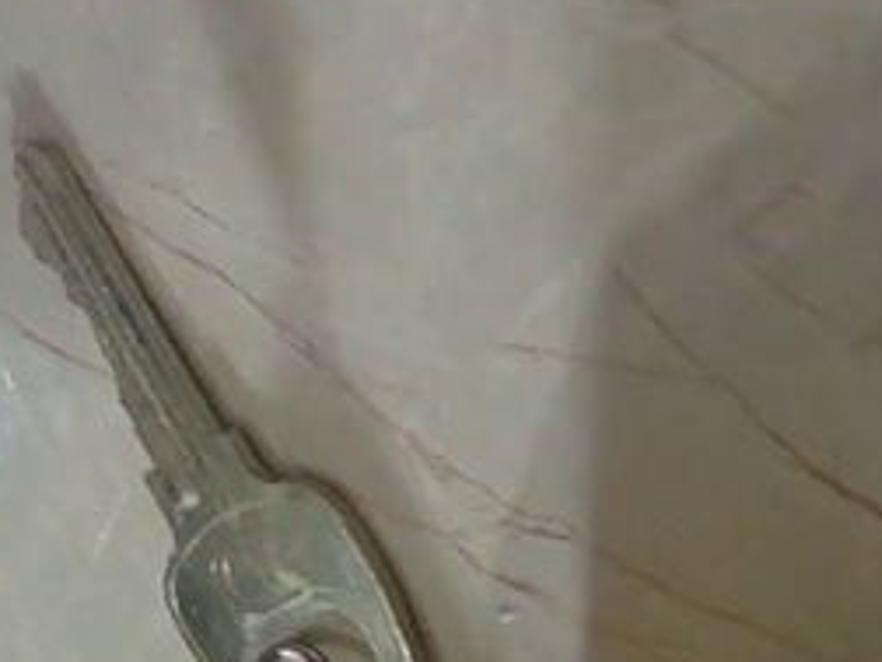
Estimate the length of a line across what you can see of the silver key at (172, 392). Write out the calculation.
Physical span ≈ 4.5 cm
Edges: (34, 137), (309, 642)
Span in the image = √((309 - 34)² + (642 - 137)²) = 575 px
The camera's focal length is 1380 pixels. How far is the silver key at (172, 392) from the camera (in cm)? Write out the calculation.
Depth = focal length · physical span / span in the image = 1380 · 4.5 / 575 = 10.8 cm
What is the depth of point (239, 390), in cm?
10.4
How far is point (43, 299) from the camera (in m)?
0.12
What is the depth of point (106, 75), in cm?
10.2
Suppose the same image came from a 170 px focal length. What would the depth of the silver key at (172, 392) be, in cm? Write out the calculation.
Depth = focal length · physical span / span in the image = 170 · 4.5 / 575 = 1.3 cm
